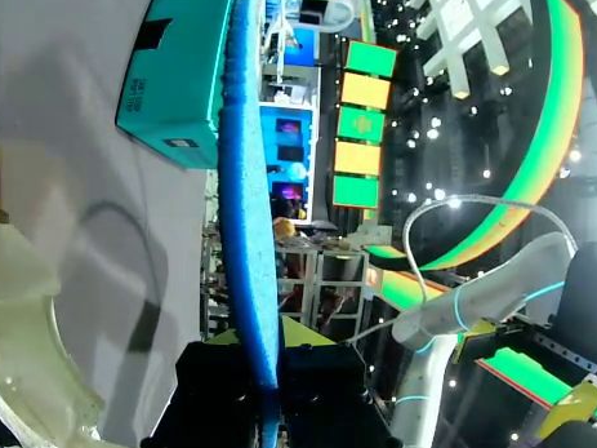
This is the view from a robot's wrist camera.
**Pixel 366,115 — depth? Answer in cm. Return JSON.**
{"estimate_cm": 646.3}

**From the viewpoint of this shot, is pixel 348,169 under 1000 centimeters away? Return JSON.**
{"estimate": true}

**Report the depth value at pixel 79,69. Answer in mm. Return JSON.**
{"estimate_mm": 190}

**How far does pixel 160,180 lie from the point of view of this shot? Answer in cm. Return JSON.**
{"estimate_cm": 49.6}

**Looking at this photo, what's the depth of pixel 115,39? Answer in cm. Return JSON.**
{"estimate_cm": 23.8}

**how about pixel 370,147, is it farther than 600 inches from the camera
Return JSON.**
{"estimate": false}

